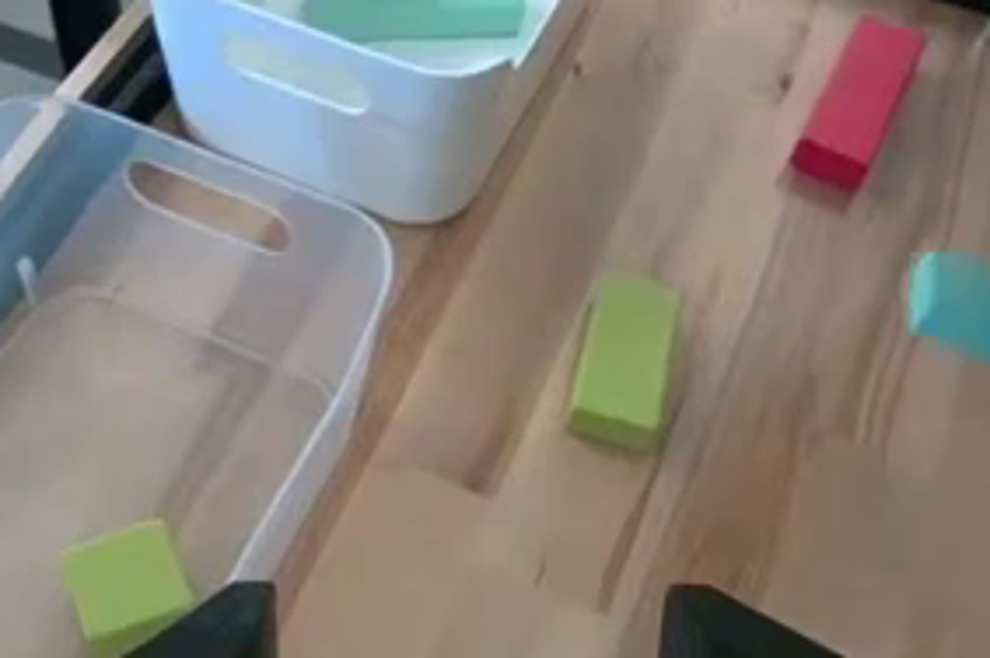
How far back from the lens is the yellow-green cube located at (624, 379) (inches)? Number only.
14.9
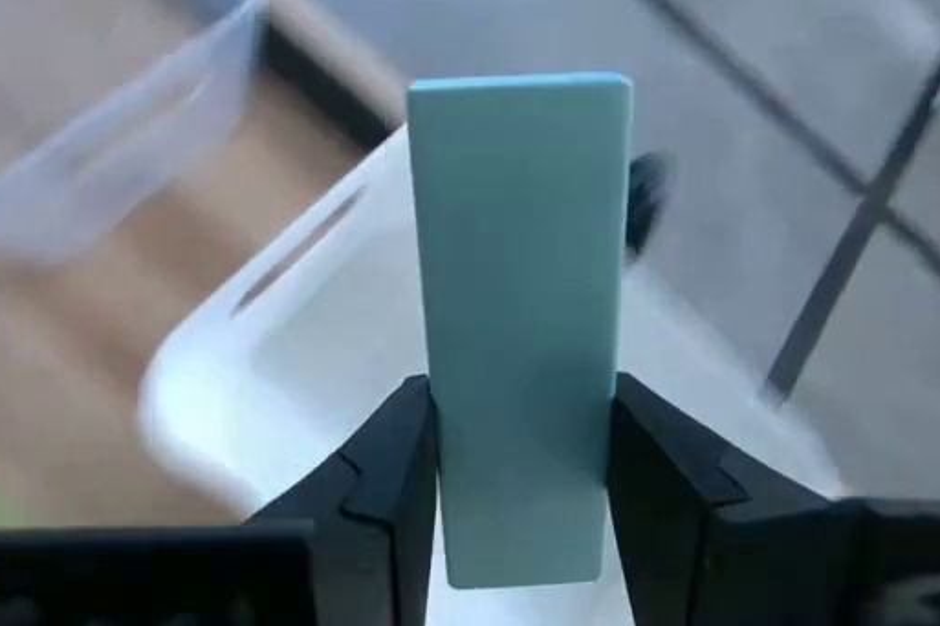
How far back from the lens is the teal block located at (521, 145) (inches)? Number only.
3.0
